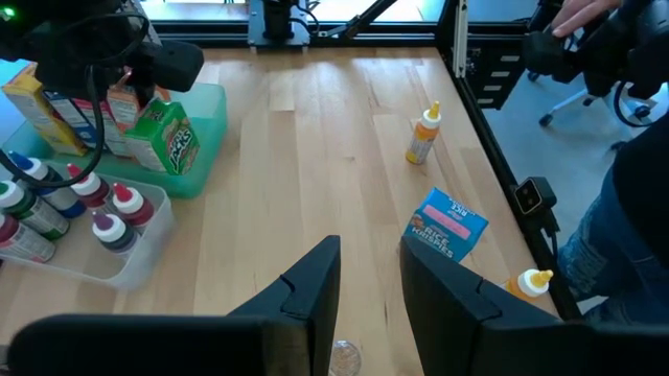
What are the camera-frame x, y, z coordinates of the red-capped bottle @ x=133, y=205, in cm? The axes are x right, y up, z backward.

(-23.3, -1.6, -38.4)

